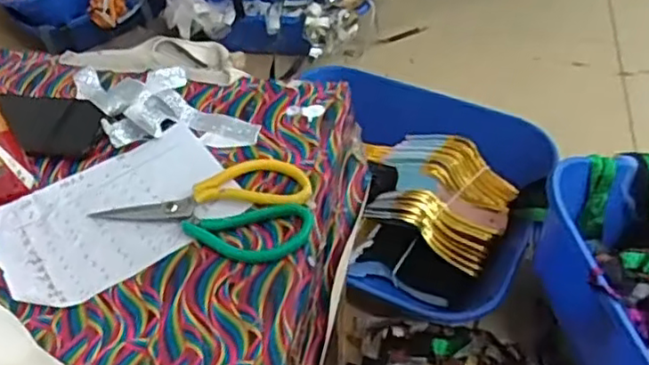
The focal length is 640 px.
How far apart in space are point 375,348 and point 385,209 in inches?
10.63

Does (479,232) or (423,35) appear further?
(423,35)

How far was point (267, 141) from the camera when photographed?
61.1cm

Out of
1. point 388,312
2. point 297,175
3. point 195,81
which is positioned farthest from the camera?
point 388,312

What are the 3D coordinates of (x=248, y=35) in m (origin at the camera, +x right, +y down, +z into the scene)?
(-0.210, -0.405, 1.736)

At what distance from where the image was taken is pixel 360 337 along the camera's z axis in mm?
1279

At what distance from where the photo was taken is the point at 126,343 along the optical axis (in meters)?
0.471

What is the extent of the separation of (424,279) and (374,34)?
919 mm

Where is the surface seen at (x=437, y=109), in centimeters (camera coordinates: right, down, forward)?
(23.6, -15.6, 140.5)

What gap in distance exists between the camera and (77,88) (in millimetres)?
650

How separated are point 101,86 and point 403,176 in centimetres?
78.9

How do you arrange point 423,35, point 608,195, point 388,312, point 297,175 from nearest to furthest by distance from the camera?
point 297,175
point 608,195
point 388,312
point 423,35

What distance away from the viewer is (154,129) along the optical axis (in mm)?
602

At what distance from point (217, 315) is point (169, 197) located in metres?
0.134

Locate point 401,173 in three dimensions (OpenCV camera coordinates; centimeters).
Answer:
(15.2, -2.0, 133.8)

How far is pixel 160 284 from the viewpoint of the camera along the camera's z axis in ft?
1.660

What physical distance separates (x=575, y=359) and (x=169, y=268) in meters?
0.858

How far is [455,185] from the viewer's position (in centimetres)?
134.7

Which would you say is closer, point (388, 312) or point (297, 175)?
point (297, 175)

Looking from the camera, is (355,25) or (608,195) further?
(355,25)

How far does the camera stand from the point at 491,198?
1.307 metres

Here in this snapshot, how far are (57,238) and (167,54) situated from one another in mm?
336

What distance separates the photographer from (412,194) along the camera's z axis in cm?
129.8
